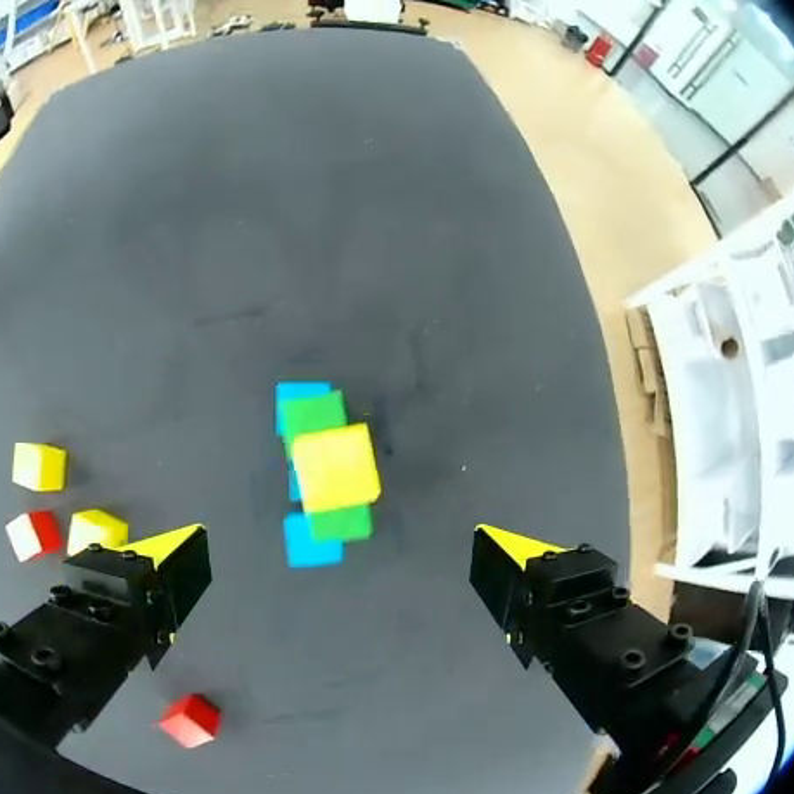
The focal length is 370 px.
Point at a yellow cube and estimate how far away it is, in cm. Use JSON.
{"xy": [332, 459], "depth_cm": 14.5}
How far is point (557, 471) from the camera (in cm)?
24.5
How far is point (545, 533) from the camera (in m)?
0.23
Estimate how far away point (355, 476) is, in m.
0.14
